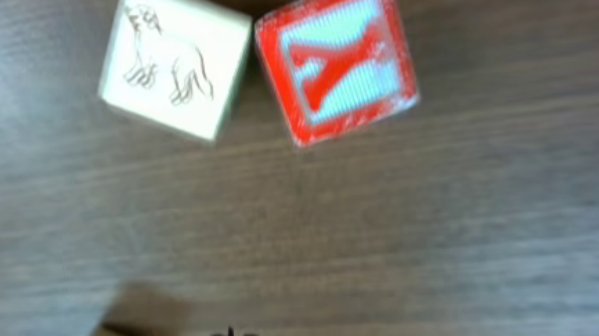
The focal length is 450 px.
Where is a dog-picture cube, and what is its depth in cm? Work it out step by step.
Position in the image: (179, 38)
Endpoints: (111, 38), (238, 81)
Size in the image = sqrt((238 - 111)^2 + (81 - 38)^2) = 134 px
Physical size ≈ 3.1 cm
Distance from the camera = focal length * physical size / size in the image = 450 * 3.1 / 134 = 10.4 cm
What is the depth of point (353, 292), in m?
0.154
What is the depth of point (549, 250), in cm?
14.1
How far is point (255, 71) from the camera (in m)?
0.132
